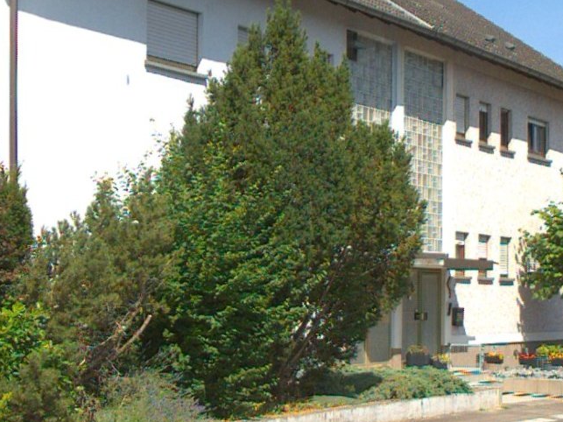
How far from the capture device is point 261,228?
18.1 meters

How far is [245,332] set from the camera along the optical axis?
17.5m

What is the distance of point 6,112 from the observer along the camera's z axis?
17.8 meters

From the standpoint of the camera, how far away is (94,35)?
63.8ft

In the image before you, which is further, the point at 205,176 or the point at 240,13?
the point at 240,13

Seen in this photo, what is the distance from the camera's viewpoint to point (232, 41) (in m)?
22.6

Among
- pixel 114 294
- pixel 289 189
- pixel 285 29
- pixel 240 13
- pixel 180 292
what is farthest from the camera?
pixel 240 13

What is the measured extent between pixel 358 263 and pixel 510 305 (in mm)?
13990

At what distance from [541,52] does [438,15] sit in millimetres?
7705

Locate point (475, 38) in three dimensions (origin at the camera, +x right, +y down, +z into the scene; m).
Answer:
(4.33, -3.66, 32.05)

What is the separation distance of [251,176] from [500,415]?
21.2ft

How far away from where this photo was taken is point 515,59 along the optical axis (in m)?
32.1

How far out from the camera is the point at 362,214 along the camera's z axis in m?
18.7

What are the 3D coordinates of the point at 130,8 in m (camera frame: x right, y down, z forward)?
(-2.16, -2.74, 20.19)

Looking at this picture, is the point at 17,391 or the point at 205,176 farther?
the point at 205,176

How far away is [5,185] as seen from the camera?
15.7 m

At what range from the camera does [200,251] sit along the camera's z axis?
17.0 metres

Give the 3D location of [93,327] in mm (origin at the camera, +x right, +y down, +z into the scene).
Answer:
(-2050, 1213, 15259)

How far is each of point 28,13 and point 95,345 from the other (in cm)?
420

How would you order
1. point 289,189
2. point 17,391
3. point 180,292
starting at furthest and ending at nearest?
1. point 289,189
2. point 180,292
3. point 17,391

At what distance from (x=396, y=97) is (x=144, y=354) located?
1179 cm

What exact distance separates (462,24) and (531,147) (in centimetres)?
332
